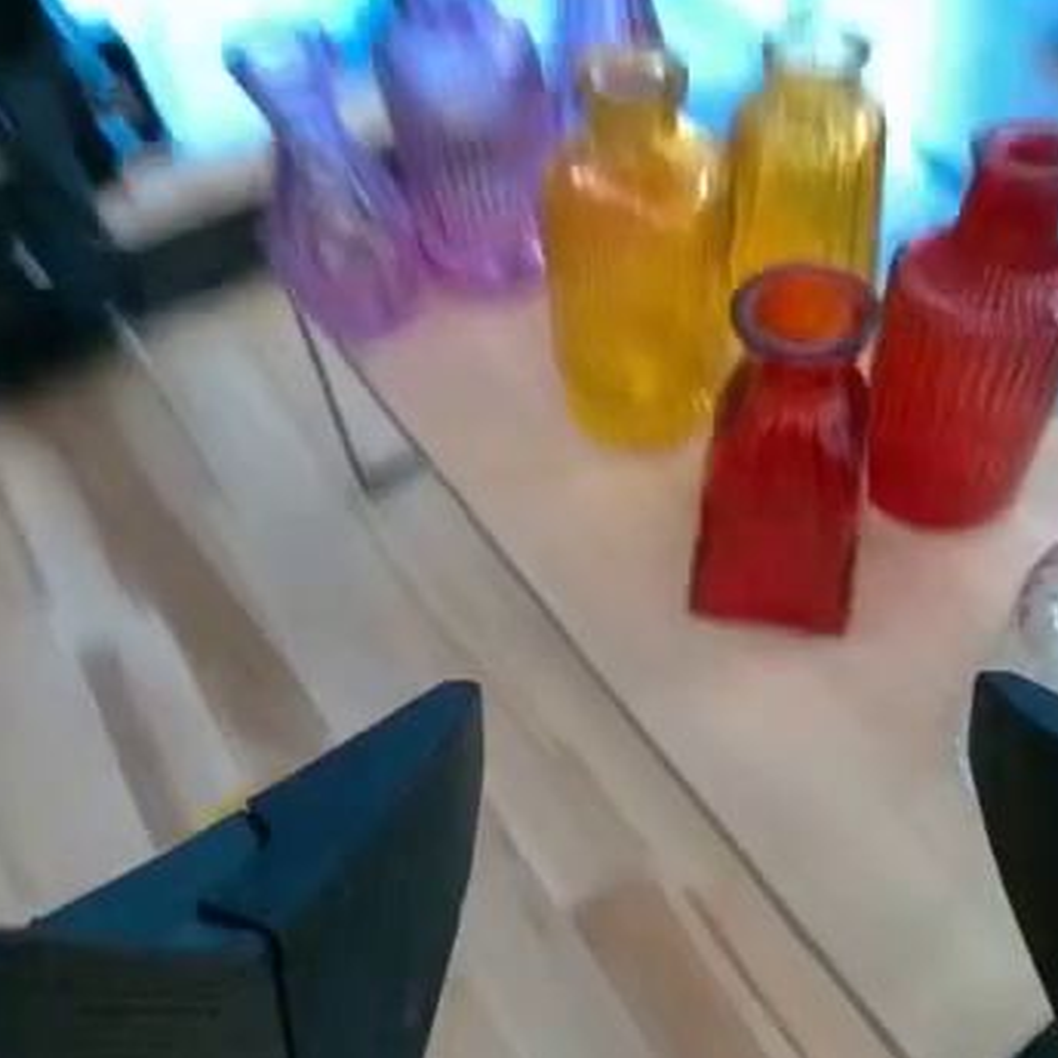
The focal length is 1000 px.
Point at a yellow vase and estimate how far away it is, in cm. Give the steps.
Position in the image: (632, 189)
Opposite edges: (545, 246), (727, 246)
Apparent span = 727 - 545 = 182 px
Physical span ~ 5.8 cm
Depth = focal length * physical span / apparent span = 1000 * 5.8 / 182 = 31.9 cm
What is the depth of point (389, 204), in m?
0.378
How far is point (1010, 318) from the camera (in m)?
0.276
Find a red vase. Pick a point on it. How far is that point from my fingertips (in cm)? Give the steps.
Where the fingertips would meet: at (731, 721), depth ~ 10.9 cm
Red vase: at (988, 312), depth ~ 27.6 cm
Forward = object depth - fingertip depth = 27.6 - 10.9 = 16.7 cm
Right of the fingertips ~ 8.8 cm
Down from the fingertips ~ -8.5 cm
Straight-line distance = sqrt(forward**2 + right**2 + down**2) = sqrt(16.7**2 + 8.8**2 + (-8.5)**2) = 20.7 cm
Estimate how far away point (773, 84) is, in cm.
32.8
